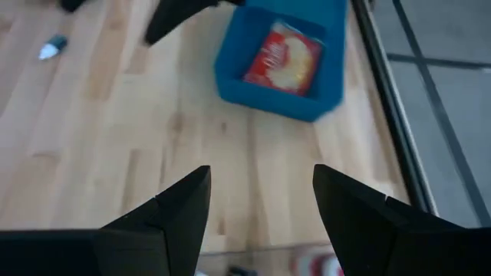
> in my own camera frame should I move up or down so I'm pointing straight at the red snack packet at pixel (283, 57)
up
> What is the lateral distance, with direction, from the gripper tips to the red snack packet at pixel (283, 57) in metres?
right by 0.06
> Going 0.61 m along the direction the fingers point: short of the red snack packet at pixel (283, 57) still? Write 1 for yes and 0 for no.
0
